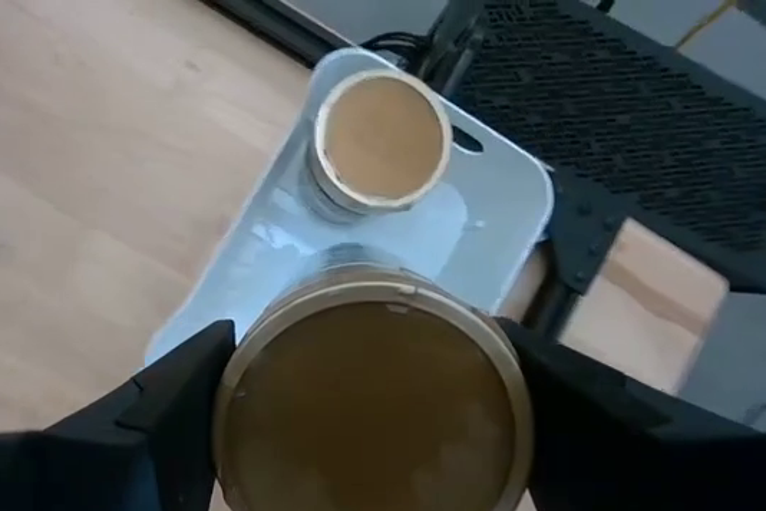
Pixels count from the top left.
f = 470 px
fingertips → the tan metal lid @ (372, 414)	3.2cm.
